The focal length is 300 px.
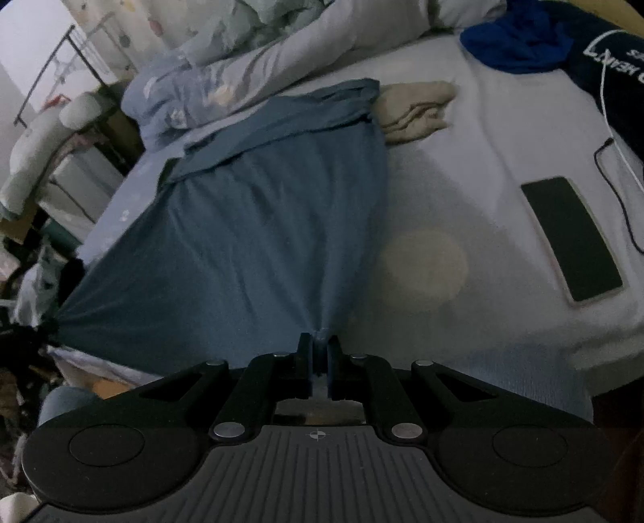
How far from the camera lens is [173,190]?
54.7cm

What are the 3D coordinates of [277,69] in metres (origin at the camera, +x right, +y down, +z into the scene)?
(-0.105, -0.545, 0.691)

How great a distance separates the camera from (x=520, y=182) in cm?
28.5

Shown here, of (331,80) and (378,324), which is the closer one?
(378,324)

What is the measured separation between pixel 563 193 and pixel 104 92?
6.231ft

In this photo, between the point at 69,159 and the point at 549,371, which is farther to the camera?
the point at 69,159

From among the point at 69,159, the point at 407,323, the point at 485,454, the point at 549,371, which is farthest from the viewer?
the point at 69,159

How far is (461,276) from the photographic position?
0.262 meters

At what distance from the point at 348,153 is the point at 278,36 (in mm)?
666

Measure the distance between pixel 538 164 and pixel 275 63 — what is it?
0.699 meters

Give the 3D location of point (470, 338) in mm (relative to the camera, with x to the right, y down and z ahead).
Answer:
(130, 58, 230)

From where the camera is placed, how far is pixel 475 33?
47.2cm

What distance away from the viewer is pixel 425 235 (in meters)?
0.303

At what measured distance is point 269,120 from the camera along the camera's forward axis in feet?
1.722

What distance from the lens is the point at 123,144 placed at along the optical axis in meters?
1.283

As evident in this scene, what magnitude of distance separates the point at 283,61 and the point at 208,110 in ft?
0.972

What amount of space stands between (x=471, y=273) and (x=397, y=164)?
0.186 metres

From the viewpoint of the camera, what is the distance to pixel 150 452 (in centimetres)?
4.6

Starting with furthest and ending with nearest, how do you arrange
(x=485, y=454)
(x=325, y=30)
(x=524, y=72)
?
(x=325, y=30)
(x=524, y=72)
(x=485, y=454)

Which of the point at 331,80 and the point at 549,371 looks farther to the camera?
the point at 331,80

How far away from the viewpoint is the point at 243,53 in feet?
2.500

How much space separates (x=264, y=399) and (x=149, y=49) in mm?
1803

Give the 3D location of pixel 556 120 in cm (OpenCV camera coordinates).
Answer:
(36.0, -22.6, 30.7)
